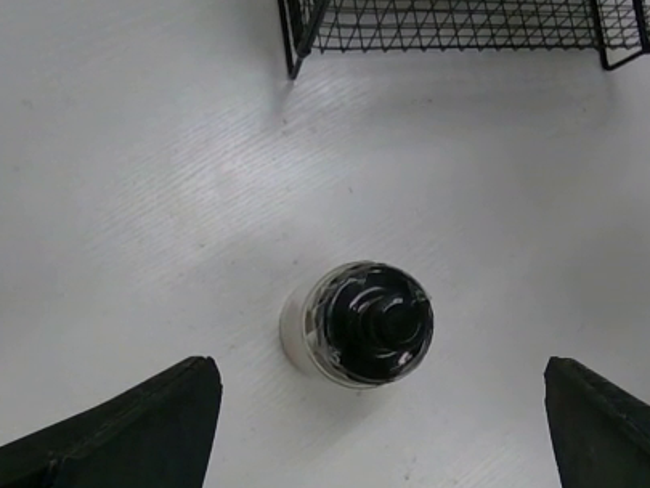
### How far is the bottle near (357, 328) in front of your fingers, counting only the direction they point?
84 mm

### The bottle near (357, 328) - right of the hand or not? (yes/no)
no

